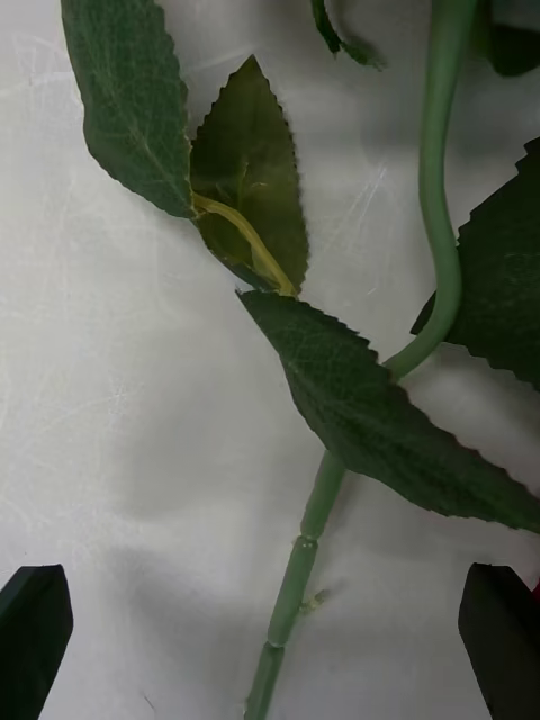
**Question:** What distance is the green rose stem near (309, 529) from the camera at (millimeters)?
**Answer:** Relative to the camera, the green rose stem near (309, 529) sits at a depth of 109 mm.

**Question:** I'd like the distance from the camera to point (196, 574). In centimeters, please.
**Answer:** Along the camera's viewing axis, point (196, 574) is 12.6 cm out.

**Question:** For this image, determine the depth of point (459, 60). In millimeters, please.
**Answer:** Point (459, 60) sits 75 mm from the camera.

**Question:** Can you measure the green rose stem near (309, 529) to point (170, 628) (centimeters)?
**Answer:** In the real scene, the green rose stem near (309, 529) and point (170, 628) are separated by 5.9 cm, point to point.

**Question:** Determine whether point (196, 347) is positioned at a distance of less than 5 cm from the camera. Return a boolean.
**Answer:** False

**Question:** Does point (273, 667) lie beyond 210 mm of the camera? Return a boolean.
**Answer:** False

